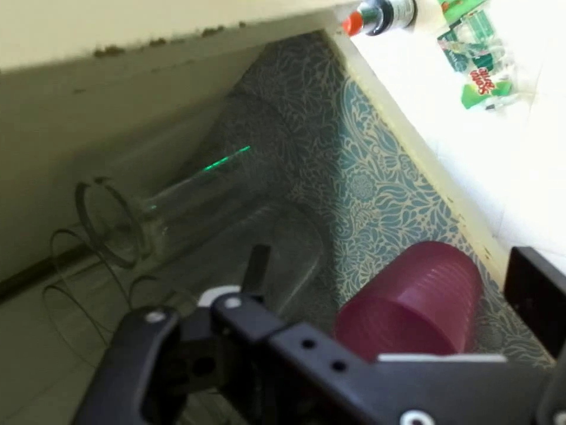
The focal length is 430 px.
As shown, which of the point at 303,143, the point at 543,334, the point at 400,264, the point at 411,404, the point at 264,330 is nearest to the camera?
the point at 411,404

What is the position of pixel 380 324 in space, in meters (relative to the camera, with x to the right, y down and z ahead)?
(0.052, 0.059, 0.226)

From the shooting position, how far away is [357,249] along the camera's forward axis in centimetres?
33.6

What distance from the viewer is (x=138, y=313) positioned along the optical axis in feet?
0.356

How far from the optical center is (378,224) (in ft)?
1.025

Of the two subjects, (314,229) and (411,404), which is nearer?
(411,404)

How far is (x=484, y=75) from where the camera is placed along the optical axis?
0.541 m

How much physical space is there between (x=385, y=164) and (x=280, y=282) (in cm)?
11.3

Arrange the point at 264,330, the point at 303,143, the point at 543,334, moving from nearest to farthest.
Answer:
the point at 264,330, the point at 543,334, the point at 303,143

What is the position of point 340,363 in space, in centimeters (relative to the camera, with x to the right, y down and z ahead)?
(1.1, 3.0, 8.5)

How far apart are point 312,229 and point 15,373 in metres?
0.249

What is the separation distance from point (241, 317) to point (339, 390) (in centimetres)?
3.9

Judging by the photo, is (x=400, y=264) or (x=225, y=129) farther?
(x=225, y=129)

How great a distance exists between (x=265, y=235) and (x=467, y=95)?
14.96 inches

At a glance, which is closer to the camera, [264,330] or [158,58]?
[264,330]

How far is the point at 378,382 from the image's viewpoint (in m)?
0.076

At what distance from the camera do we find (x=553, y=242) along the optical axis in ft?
1.944

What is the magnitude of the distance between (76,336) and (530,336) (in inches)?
13.56

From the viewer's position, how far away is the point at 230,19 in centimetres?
17.2

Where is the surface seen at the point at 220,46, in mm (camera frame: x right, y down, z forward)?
(-25, -68, 179)

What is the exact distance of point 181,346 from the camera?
10.9 centimetres

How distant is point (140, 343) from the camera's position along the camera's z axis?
0.326 feet

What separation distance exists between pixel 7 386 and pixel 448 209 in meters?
0.343
